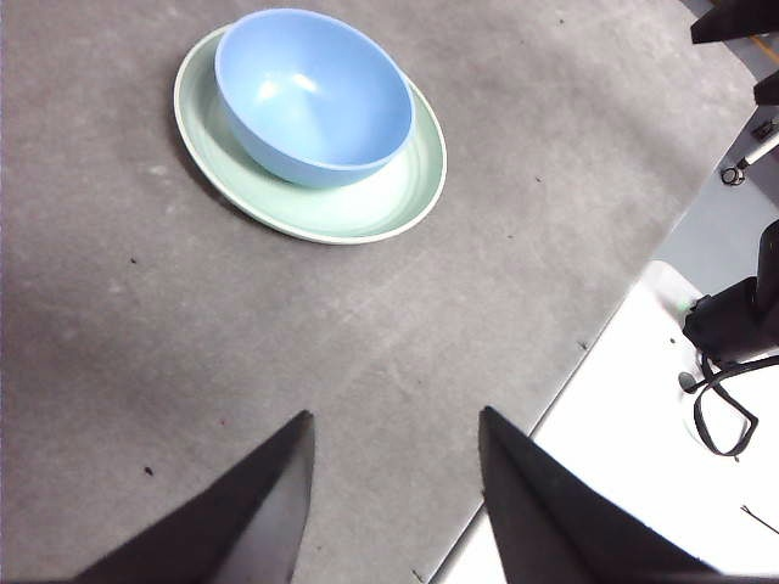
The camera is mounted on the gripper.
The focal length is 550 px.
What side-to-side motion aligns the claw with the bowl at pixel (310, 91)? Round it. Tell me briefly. 7 centimetres to the left, more or less.
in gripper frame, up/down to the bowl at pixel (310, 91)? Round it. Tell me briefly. Nudge it 7 centimetres up.
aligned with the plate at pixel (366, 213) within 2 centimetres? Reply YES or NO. NO.
